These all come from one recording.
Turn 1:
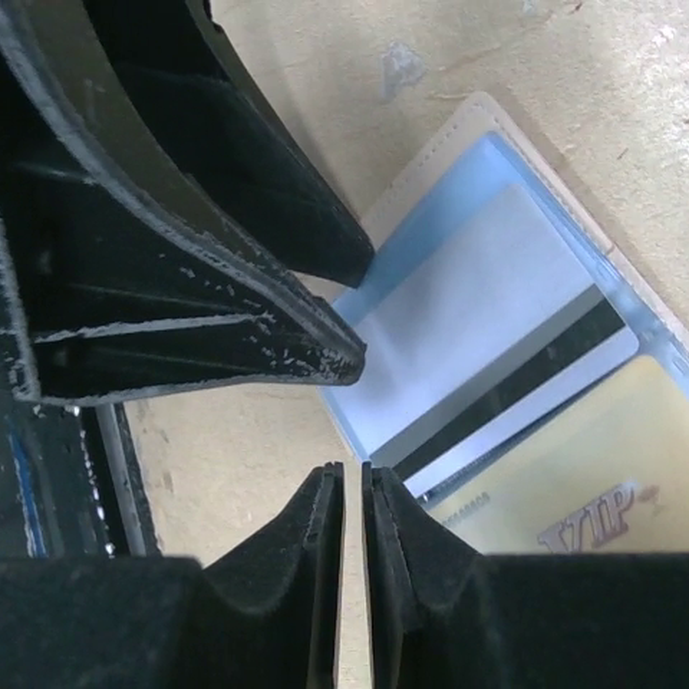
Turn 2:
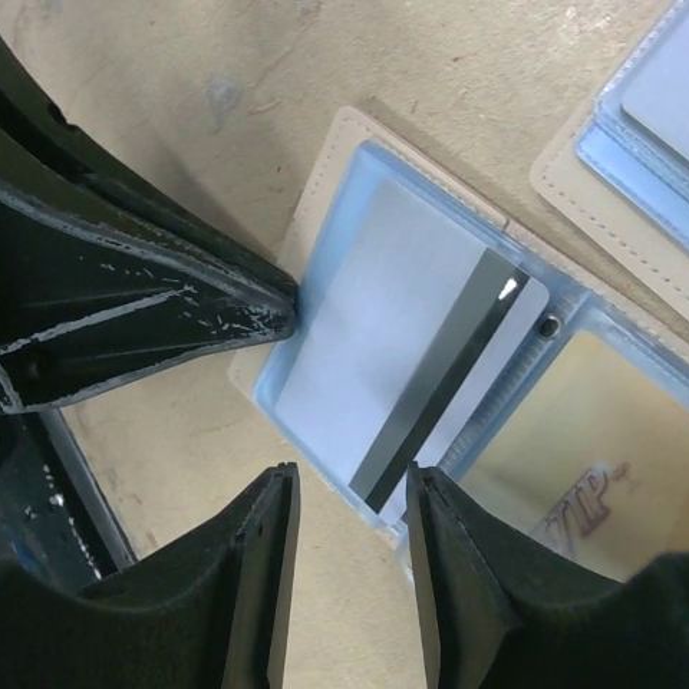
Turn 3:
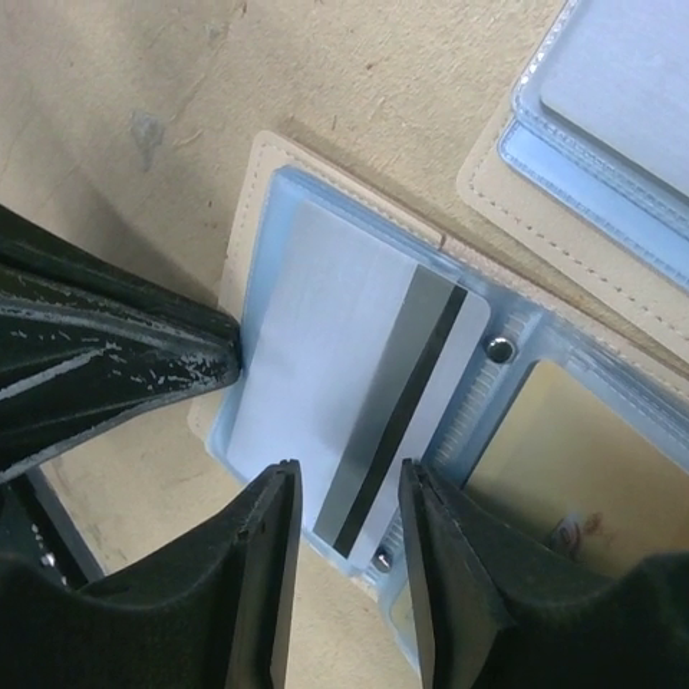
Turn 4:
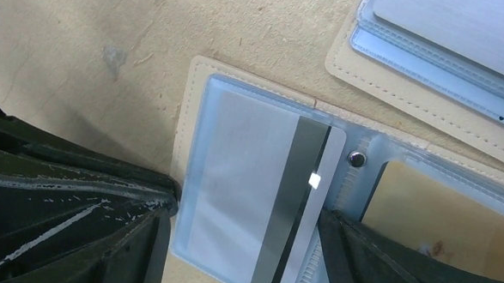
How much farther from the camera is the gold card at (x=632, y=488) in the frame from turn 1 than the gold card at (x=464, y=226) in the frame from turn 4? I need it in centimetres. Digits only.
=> 2.4
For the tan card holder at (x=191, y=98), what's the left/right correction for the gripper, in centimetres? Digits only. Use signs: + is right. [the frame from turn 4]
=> -2.5
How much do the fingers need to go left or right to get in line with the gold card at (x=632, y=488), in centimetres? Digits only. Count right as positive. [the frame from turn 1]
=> +7.2
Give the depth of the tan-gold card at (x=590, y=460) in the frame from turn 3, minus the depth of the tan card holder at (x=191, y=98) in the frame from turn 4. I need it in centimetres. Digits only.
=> -4.6
